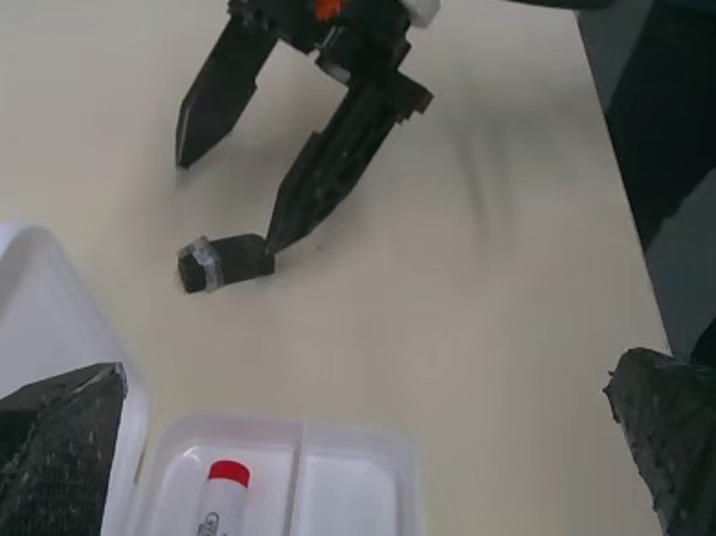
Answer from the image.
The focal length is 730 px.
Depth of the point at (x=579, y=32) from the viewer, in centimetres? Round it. 48
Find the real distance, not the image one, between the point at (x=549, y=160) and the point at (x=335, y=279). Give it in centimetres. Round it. 14
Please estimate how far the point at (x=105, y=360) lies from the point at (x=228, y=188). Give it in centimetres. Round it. 15
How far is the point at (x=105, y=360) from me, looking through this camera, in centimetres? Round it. 22
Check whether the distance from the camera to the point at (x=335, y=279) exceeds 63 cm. no
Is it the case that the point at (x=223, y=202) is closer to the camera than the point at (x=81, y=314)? no
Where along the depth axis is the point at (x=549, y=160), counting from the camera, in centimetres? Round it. 38
